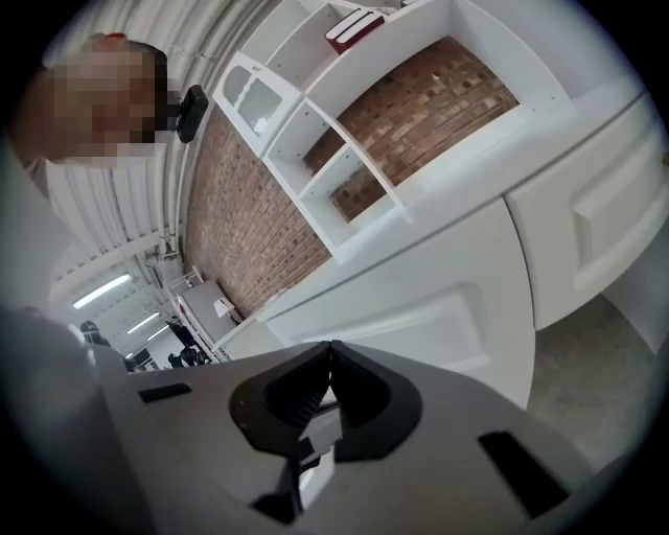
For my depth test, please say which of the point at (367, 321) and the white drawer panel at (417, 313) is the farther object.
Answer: The point at (367, 321)
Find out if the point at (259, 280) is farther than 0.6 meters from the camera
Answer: Yes
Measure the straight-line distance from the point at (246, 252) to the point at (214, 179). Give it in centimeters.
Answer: 78.9 centimeters
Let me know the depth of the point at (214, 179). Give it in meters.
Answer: 1.181 meters
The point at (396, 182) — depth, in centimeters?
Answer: 63.7 centimeters
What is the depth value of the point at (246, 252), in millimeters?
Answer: 1366 millimeters
